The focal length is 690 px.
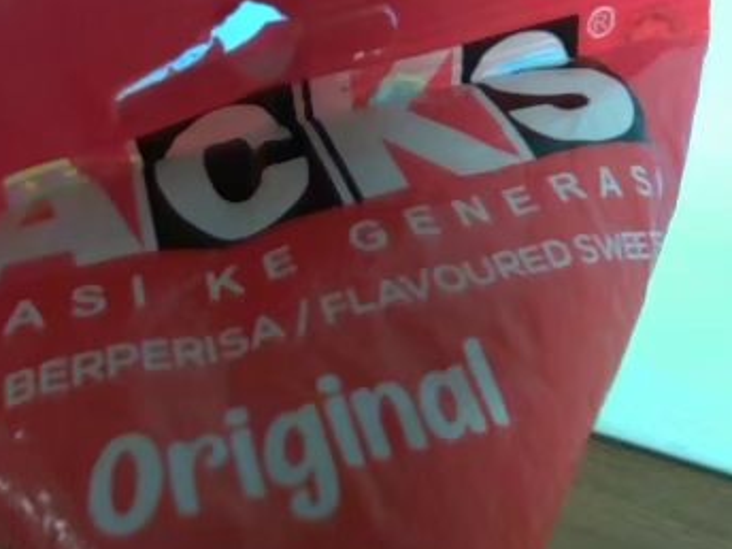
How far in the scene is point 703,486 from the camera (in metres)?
0.250

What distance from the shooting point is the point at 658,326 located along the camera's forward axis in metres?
0.223

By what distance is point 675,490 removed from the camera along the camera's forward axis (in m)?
0.249

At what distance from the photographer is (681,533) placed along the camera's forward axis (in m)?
0.241

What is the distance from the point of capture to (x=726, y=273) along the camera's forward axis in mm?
196

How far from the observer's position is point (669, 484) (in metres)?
0.250

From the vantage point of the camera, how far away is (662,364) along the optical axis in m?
0.237
